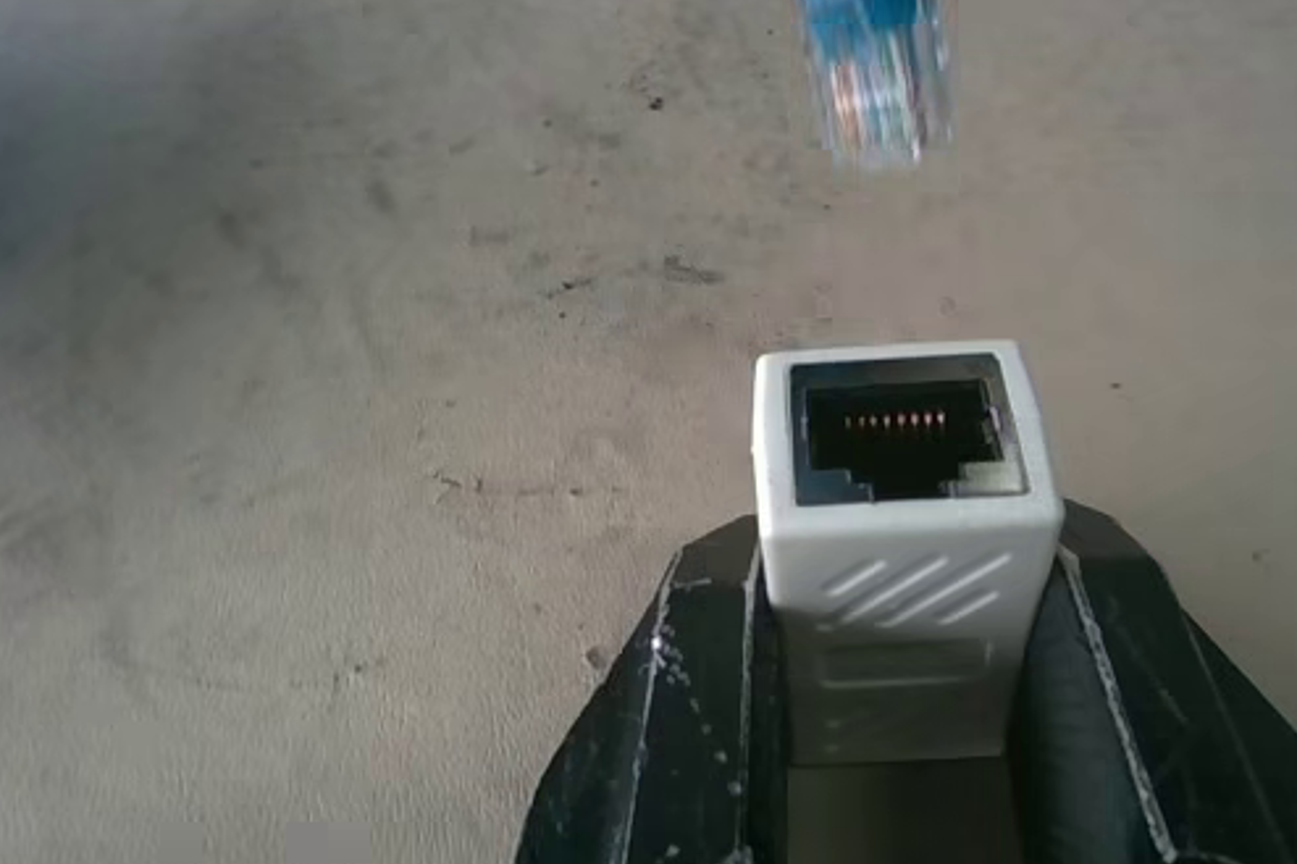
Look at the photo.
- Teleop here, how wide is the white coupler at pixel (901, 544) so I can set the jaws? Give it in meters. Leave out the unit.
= 0.021
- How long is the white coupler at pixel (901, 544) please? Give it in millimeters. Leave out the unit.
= 35
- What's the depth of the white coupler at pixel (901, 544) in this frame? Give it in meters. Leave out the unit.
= 0.072
